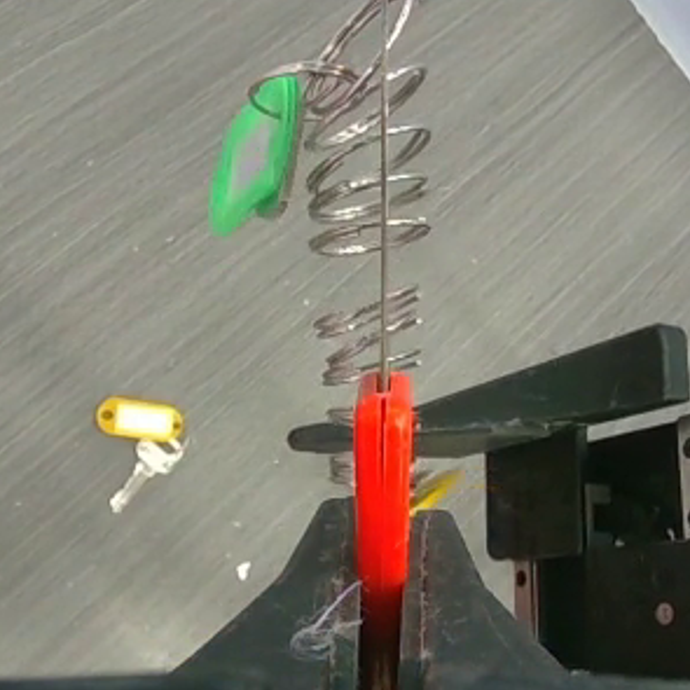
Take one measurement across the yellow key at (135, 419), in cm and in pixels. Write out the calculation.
True size ≈ 5.0 cm
Endpoints: (96, 413), (184, 427)
Apparent size = sqrt((184 - 96)^2 + (427 - 413)^2) = 89 px
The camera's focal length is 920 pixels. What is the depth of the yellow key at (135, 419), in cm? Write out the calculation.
Depth = focal length * true size / apparent size = 920 * 5.0 / 89 = 51.7 cm
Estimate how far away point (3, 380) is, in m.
0.508
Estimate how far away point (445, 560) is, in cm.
11.5
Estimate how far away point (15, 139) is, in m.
0.530
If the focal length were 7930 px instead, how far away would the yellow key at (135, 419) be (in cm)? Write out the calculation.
Depth = focal length * true size / apparent size = 7930 * 5.0 / 89 = 445.5 cm
